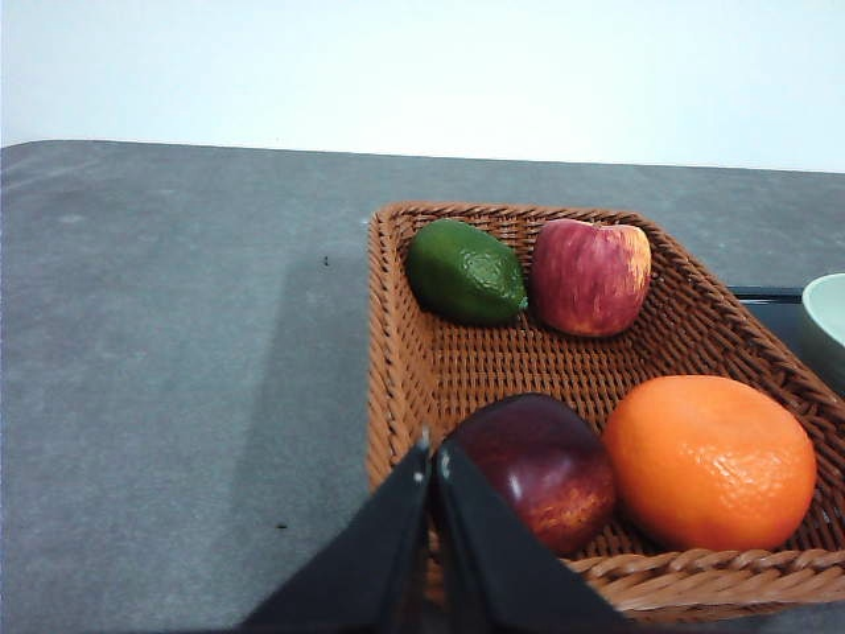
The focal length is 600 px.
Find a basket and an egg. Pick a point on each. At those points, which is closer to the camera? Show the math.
Basket: pixel (398, 332), depth ≈ 27.3 cm
Egg: pixel (535, 468), depth ≈ 20.1 cm
Comparison: 20.1 < 27.3
Closer to the camera: egg
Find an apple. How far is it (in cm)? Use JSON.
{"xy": [590, 276], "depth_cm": 33.8}
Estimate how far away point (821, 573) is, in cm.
18.0
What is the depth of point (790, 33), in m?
0.687
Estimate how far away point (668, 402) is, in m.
0.237
